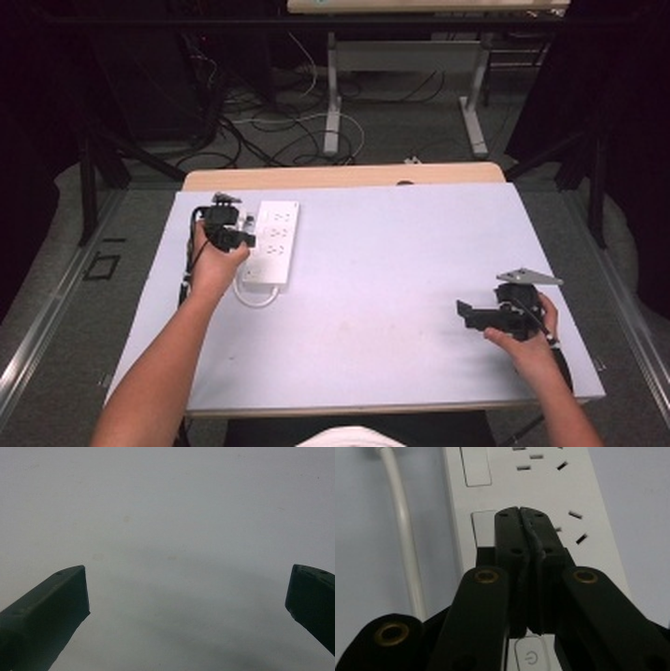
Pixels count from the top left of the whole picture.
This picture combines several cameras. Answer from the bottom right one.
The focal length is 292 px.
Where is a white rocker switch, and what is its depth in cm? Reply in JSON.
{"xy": [475, 462], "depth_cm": 16.0}
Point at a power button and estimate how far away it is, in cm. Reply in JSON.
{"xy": [531, 658], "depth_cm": 13.2}
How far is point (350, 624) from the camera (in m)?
0.148
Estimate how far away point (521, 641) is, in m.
0.133
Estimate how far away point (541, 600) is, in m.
0.080
